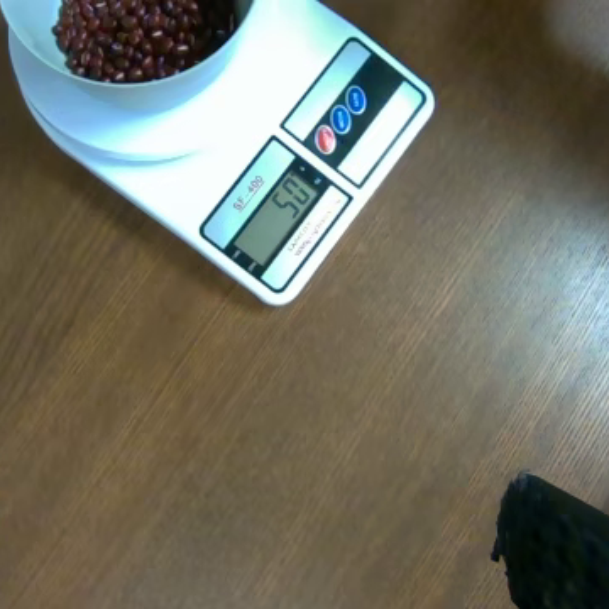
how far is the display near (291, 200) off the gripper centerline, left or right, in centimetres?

Right: 2.1 centimetres.

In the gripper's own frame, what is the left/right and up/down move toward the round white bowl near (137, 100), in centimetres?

Left: 5.4 centimetres, up: 4.5 centimetres.

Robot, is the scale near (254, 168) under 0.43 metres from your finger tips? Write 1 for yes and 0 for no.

1

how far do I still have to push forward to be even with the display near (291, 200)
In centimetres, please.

Roughly 22.1 centimetres.

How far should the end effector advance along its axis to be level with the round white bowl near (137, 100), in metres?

Roughly 0.202 metres.

